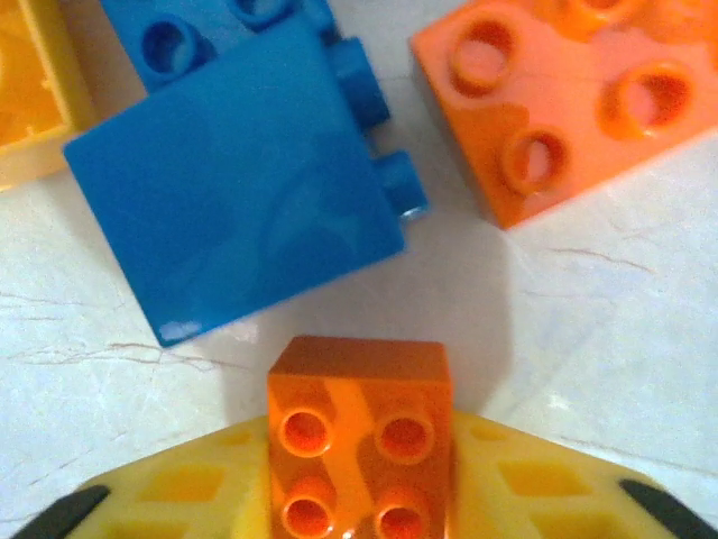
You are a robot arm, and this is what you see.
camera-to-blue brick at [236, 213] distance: 5.8 centimeters
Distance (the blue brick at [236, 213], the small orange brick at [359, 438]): 4.1 centimeters
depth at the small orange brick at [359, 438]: 7.2 centimeters
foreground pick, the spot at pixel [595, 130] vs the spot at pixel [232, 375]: The spot at pixel [595, 130]
